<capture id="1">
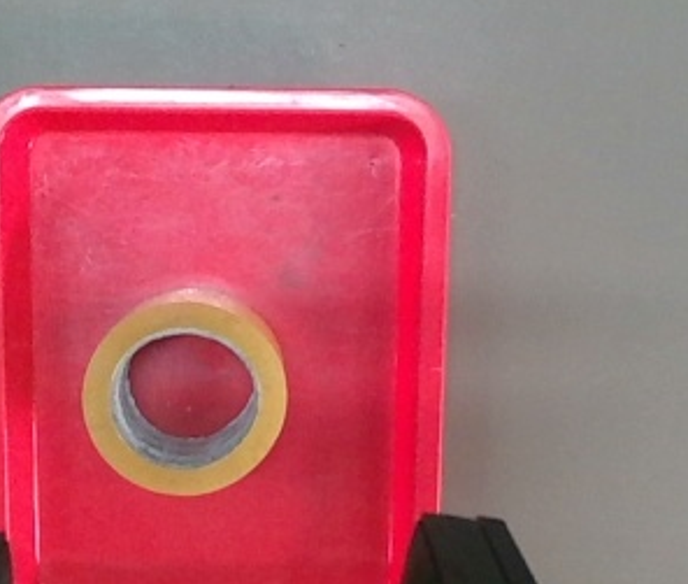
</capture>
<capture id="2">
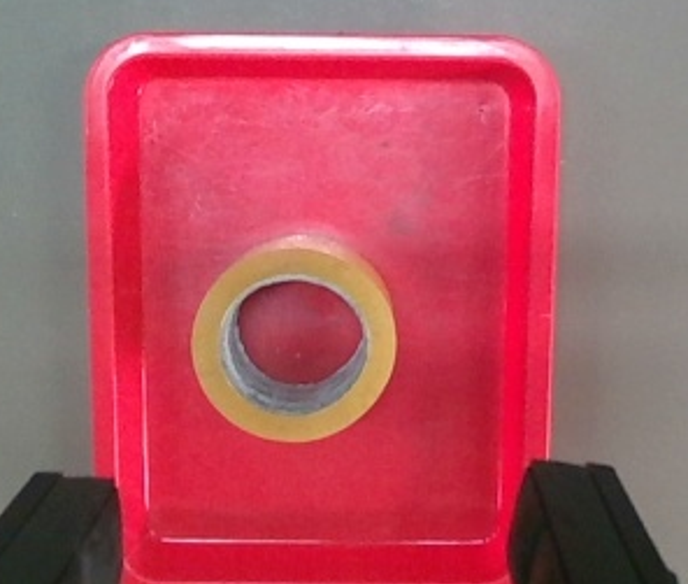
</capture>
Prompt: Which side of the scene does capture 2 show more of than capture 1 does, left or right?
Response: Left

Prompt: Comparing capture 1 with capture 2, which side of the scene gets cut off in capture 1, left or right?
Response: Left

